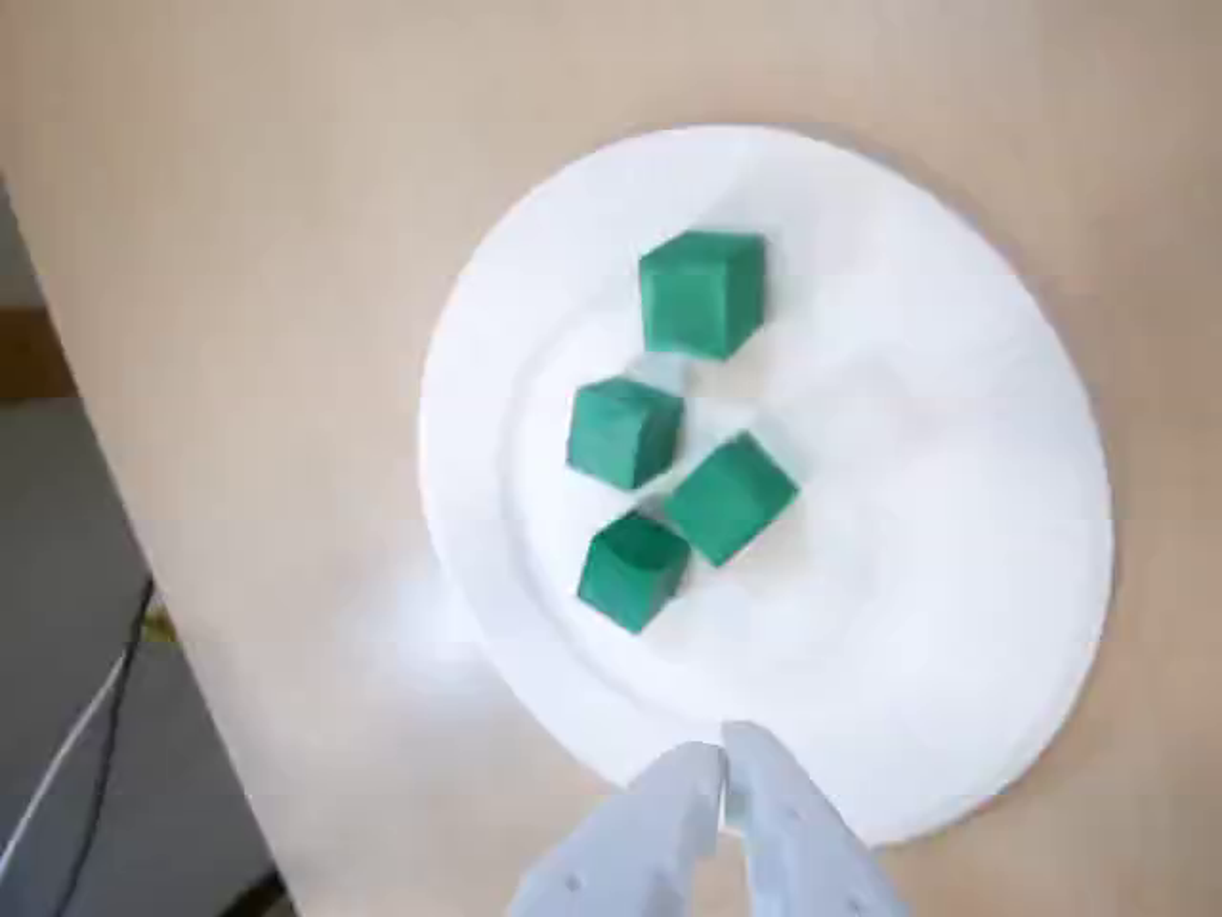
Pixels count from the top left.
Q1. For my lab report, what is the width of the green block located at x=701, y=281?
A1. My estimate is 1.2 in.

Q2. please estimate depth for the green block located at x=701, y=281
A2. About 6.1 in.

